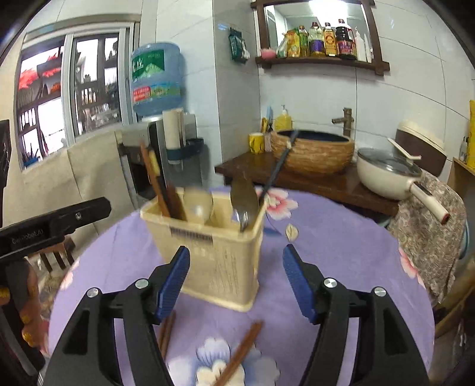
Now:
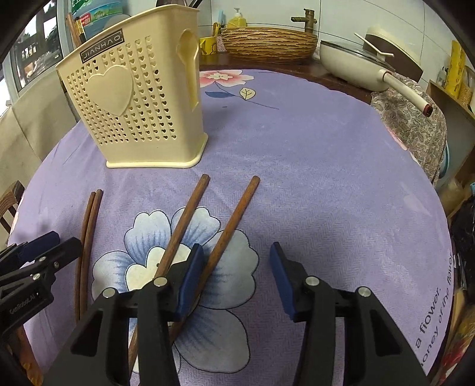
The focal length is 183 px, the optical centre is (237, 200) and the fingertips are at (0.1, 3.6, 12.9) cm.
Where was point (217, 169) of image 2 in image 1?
[264, 316]
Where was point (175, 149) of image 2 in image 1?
[237, 300]
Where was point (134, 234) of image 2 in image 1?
[203, 349]
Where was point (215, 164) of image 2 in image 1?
[264, 312]
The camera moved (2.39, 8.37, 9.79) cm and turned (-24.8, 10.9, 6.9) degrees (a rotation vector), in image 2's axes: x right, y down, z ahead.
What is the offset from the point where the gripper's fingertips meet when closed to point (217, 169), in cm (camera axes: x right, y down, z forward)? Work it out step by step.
In image 1: (264, 316)
Lens distortion: too large to triangulate
Depth ≈ 17.5 cm
Right of the camera = (x − centre x) × depth / focal length = (217 − 237) × 17.5 / 183 = -1.9 cm
Down from the camera = (y − centre y) × depth / focal length = (169 − 200) × 17.5 / 183 = -3.0 cm
Offset = (right, down, depth) − fingertips = (-1.9, -3.0, 17.5) − (0.1, 3.6, 12.9) = (-2.0, -6.6, 4.6) cm
Between the fingers? no
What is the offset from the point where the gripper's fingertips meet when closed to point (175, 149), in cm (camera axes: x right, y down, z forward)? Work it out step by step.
In image 1: (237, 300)
Lens distortion: too large to triangulate
Depth ≈ 16.5 cm
Right of the camera ≈ -6.0 cm
Down from the camera ≈ -5.0 cm
Offset = (right, down, depth) − fingertips = (-6.0, -5.0, 16.5) − (0.1, 3.6, 12.9) = (-6.1, -8.6, 3.6) cm
Between the fingers? no
